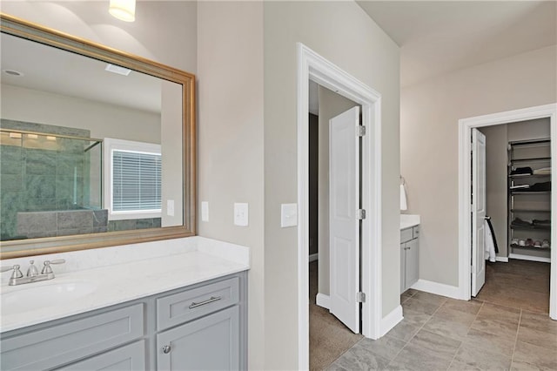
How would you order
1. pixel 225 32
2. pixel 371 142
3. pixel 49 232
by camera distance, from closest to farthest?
pixel 49 232, pixel 225 32, pixel 371 142

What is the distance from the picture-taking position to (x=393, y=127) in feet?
8.97

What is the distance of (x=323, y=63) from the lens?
74.4 inches

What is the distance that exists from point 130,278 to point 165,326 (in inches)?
11.3

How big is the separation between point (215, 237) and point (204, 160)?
0.51m

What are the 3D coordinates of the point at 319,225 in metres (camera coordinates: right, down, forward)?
(0.44, 0.43, 3.14)

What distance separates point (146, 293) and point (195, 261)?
19.2 inches

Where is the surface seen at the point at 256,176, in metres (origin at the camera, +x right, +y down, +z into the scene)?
(-0.12, -0.05, 1.55)

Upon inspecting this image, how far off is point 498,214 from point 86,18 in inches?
245

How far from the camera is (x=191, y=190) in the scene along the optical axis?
1968 mm

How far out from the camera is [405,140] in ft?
12.6

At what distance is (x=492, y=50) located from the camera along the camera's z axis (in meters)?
2.97

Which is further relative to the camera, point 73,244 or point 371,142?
point 371,142

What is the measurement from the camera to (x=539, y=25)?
8.38ft

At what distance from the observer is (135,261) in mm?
1706

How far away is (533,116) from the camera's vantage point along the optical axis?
295cm

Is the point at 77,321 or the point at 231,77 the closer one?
the point at 77,321

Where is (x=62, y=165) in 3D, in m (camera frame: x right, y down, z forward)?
(-1.11, -0.10, 1.52)

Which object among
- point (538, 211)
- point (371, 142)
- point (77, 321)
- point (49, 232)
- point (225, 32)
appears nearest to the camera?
point (77, 321)

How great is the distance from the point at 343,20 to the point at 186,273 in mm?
1958

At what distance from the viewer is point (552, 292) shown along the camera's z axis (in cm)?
280

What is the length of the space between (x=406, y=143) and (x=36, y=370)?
12.9 ft
